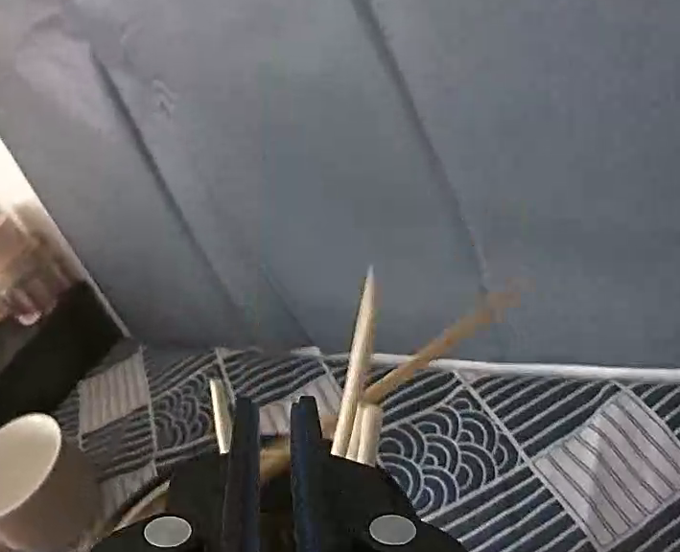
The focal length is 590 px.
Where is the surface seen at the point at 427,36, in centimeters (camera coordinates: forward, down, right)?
(24.8, -10.6, 4.1)

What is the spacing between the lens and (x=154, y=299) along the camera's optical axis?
0.513 metres

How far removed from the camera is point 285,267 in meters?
0.403

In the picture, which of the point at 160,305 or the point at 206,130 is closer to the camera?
the point at 206,130

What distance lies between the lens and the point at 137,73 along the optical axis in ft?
1.111

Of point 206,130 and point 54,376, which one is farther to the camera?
point 54,376

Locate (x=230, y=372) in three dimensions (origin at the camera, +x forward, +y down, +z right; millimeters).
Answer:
(475, 79, -89)

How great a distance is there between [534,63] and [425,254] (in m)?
0.136

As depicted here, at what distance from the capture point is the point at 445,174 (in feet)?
0.976

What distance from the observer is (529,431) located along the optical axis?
33.2cm

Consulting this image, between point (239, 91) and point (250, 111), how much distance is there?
1.3 cm

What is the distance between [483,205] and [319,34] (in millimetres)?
119

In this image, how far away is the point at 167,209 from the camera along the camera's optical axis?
0.419m

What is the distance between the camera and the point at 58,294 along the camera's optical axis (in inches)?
21.22

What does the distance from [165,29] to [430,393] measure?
282mm

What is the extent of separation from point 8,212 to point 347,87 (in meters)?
0.431

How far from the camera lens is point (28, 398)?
49.6 centimetres

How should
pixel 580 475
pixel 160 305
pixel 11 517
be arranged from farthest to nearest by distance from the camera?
1. pixel 160 305
2. pixel 11 517
3. pixel 580 475

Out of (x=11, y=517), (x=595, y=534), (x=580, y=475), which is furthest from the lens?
(x=11, y=517)

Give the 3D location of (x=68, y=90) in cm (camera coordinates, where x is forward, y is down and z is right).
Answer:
(37.7, -13.5, -19.2)

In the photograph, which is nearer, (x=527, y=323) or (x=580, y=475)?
(x=580, y=475)

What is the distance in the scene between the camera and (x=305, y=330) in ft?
1.454

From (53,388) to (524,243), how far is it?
0.452 metres
